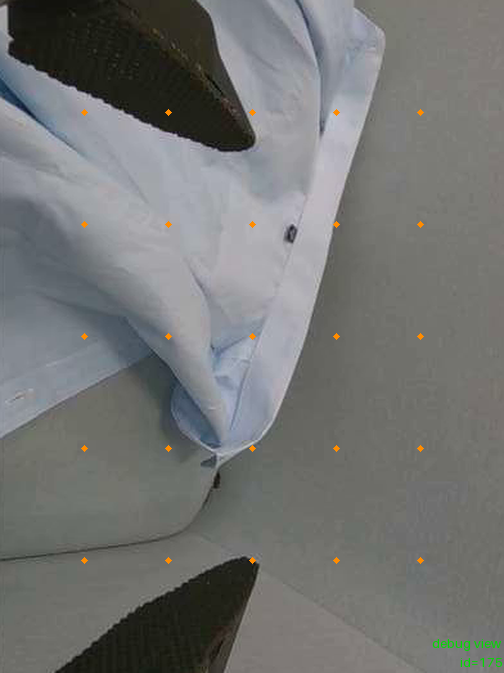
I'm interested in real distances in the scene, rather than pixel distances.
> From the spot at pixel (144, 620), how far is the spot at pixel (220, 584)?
Somewhere around 0.018 metres.
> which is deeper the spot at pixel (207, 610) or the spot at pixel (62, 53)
I'd go with the spot at pixel (207, 610).
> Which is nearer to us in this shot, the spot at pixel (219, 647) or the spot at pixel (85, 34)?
The spot at pixel (85, 34) is nearer.
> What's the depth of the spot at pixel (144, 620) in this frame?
Estimated at 0.092 metres.
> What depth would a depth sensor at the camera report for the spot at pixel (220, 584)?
I'd say 0.103 metres.
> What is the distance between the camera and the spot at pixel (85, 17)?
0.060 metres or so.
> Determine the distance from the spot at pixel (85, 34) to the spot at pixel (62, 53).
I get 0.008 metres.
